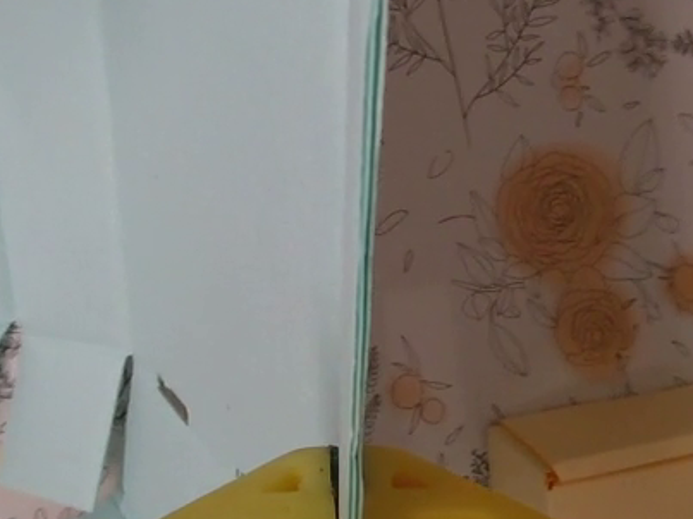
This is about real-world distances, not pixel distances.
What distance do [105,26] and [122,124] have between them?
26mm

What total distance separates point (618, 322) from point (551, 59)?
0.302ft

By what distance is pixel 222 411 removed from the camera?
0.147 m

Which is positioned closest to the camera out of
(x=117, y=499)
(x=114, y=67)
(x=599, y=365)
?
(x=114, y=67)

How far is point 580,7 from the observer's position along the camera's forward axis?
218mm

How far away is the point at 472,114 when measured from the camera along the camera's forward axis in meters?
0.216

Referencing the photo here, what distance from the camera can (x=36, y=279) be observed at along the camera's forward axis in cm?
19.3

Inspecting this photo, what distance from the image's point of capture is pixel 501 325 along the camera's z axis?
0.226 metres

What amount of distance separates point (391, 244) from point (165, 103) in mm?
92

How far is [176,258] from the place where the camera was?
0.158 metres

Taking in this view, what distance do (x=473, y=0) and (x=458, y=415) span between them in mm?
136

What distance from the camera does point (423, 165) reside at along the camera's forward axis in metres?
0.216

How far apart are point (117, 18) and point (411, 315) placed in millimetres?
125

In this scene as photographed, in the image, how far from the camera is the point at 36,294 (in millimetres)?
195

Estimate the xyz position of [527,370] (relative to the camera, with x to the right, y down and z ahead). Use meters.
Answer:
(0.061, 0.037, 0.229)

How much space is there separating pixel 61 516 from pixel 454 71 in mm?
187

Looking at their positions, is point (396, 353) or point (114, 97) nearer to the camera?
point (114, 97)

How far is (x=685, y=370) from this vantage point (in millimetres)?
238

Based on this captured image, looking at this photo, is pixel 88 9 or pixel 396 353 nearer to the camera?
pixel 88 9

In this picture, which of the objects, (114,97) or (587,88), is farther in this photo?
(587,88)

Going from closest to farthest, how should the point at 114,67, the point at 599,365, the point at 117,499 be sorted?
the point at 114,67 → the point at 117,499 → the point at 599,365

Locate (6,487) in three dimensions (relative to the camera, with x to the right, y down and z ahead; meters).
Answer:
(-0.104, 0.069, 0.204)

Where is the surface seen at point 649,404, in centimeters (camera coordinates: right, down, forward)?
(10.0, 4.8, 22.4)
